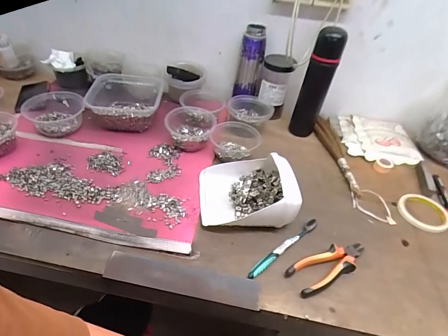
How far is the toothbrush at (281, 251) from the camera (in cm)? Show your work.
Edges: (247, 278), (316, 220)
True span across the line of sight ≈ 16.0 cm
Span in pixels = √((316 − 247)² + (278 − 220)²) = 90 px
Focal length ≈ 300 px
Distance from the camera = focal length × true span ÷ span in pixels = 300 × 16.0 ÷ 90 = 53.3 cm
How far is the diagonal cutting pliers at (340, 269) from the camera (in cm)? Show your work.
Edges: (300, 291), (362, 252)
True span across the line of sight ≈ 12.4 cm
Span in pixels = √((362 − 300)² + (291 − 252)²) = 73 px
Distance from the camera = focal length × true span ÷ span in pixels = 300 × 12.4 ÷ 73 = 51.0 cm
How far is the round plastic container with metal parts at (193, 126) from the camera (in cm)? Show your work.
Edges: (164, 122), (216, 122)
True span across the line of sight ≈ 12.5 cm
Span in pixels = 216 − 164 = 52 px
Distance from the camera = focal length × true span ÷ span in pixels = 300 × 12.5 ÷ 52 = 72.1 cm
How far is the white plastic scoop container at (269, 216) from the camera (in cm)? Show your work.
Edges: (199, 189), (300, 190)
True span across the line of sight ≈ 19.5 cm
Span in pixels = √((300 − 199)² + (190 − 189)²) = 101 px
Distance from the camera = focal length × true span ÷ span in pixels = 300 × 19.5 ÷ 101 = 57.9 cm
